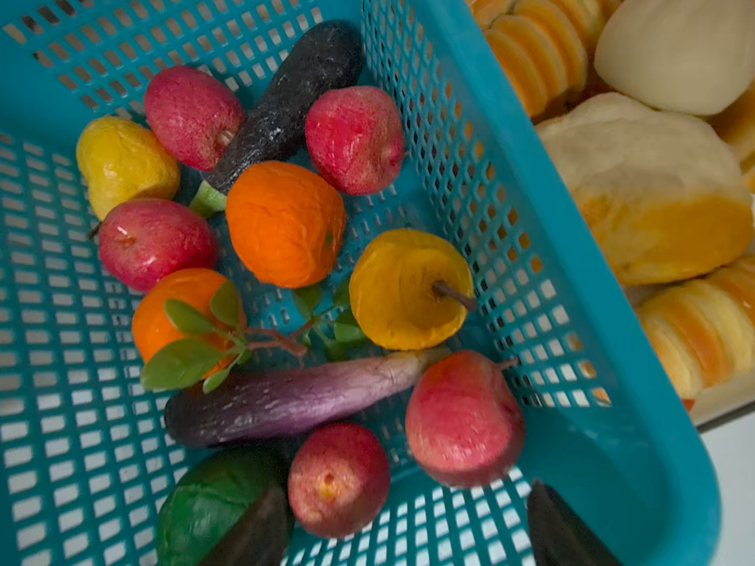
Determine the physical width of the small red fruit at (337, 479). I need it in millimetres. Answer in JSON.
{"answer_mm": 52}
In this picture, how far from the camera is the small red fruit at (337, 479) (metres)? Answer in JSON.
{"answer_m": 0.173}
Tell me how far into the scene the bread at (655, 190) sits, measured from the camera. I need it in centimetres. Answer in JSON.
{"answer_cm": 16.4}
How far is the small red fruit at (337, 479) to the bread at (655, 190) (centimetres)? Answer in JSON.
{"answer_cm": 19.8}
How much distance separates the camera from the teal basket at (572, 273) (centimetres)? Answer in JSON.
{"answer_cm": 12.5}
